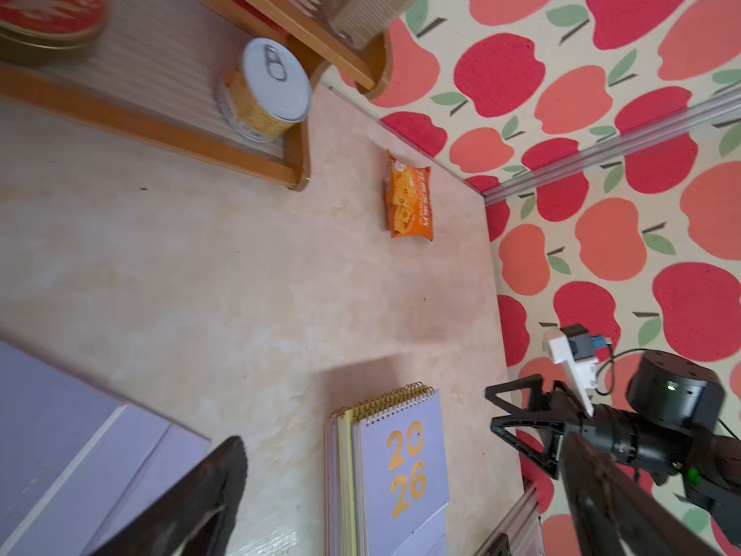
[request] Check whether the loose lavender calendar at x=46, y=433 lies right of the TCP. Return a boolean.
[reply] false
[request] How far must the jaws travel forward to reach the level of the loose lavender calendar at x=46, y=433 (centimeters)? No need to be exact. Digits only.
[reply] 7
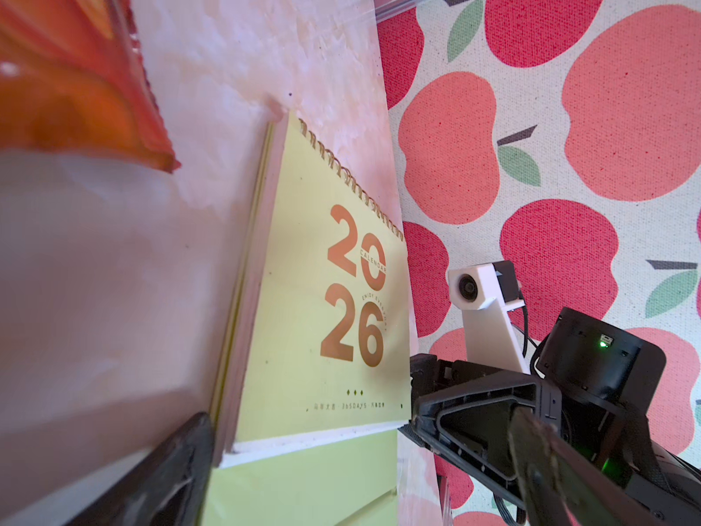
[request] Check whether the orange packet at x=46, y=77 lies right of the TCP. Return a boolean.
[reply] false
